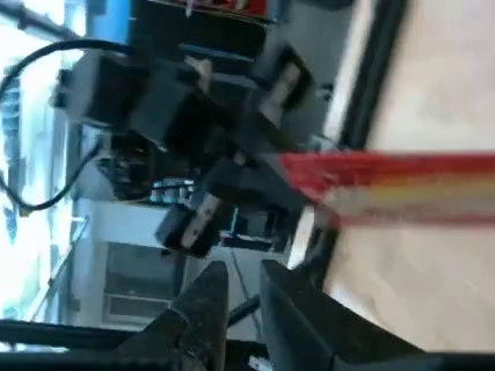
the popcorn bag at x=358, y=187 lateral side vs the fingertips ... right
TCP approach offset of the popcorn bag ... 12 centimeters
